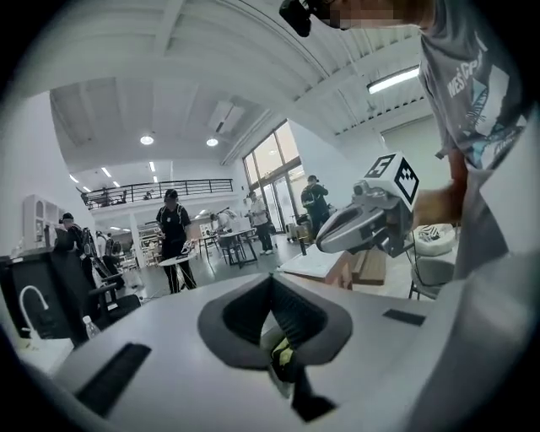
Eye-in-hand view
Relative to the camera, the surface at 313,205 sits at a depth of 2.82m.
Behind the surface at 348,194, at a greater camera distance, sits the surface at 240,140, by 2.10m.
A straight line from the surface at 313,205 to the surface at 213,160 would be 6.18m long.
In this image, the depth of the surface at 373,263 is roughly 1.63m.
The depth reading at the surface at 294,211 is 4.96m.
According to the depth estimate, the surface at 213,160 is 6.47m from the camera.
